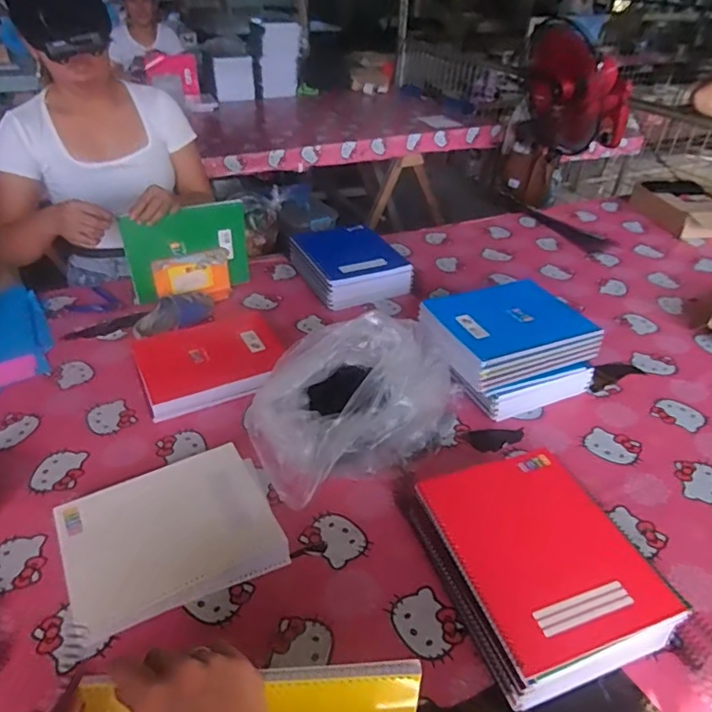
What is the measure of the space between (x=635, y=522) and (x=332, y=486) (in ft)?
1.429

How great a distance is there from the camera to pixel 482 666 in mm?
614

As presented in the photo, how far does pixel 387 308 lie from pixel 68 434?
0.695m

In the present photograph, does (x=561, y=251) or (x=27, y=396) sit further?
(x=561, y=251)

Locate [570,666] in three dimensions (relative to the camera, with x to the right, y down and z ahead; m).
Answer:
(0.215, 0.312, 0.548)

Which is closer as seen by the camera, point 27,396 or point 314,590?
point 314,590

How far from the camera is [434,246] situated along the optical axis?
1.536 metres

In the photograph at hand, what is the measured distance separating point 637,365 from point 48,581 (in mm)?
1063

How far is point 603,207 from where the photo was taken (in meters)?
1.775

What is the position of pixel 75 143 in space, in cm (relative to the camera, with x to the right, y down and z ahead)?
(-63.8, -48.3, 123.8)

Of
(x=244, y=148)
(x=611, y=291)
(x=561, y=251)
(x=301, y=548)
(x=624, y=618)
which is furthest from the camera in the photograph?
(x=244, y=148)

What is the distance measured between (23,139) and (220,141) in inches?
48.00

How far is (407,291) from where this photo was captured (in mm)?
1294

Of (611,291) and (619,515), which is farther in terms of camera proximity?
(611,291)

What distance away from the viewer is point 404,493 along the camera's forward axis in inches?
30.71

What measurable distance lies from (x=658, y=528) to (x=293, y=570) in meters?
0.513

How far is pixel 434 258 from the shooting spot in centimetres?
147.6

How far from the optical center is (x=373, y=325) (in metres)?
0.921

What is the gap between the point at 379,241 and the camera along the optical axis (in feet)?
4.565

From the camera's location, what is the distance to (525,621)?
57.1 centimetres

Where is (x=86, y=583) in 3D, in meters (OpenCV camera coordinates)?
(-0.336, 0.284, 0.680)

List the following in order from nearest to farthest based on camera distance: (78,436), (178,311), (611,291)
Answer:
(78,436)
(178,311)
(611,291)

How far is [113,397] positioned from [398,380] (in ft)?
1.700
